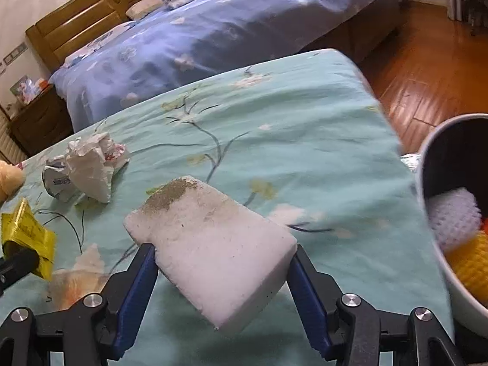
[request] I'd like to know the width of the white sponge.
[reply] The physical width of the white sponge comes out to 4.5 centimeters.
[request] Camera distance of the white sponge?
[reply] The white sponge has a depth from the camera of 10.6 centimeters.
